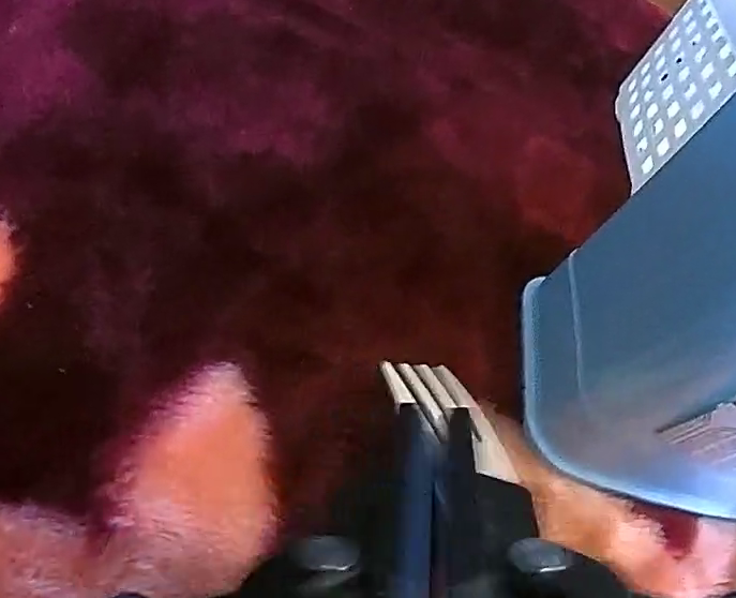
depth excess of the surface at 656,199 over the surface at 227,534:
24 mm
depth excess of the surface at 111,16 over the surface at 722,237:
56 mm
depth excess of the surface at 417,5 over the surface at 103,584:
130 mm
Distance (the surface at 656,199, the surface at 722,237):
27 mm
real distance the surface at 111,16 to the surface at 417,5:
115 mm
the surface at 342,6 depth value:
212 mm
